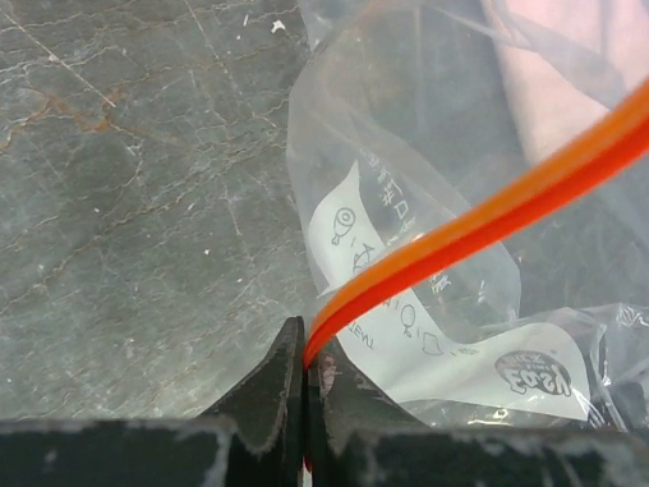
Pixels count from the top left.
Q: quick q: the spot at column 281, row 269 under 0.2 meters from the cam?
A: no
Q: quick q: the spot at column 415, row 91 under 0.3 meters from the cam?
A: no
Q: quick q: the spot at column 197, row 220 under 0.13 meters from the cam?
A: no
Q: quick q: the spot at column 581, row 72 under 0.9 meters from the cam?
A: yes
